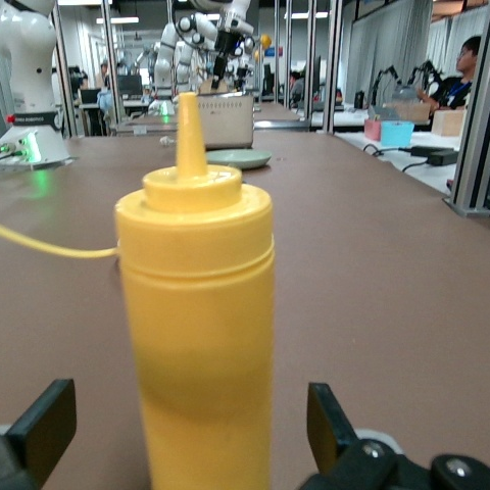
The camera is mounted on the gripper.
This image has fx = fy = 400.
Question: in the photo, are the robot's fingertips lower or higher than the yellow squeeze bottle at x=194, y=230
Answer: lower

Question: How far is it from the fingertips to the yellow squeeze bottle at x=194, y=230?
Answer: 0.075 metres

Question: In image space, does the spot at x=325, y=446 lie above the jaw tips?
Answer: no

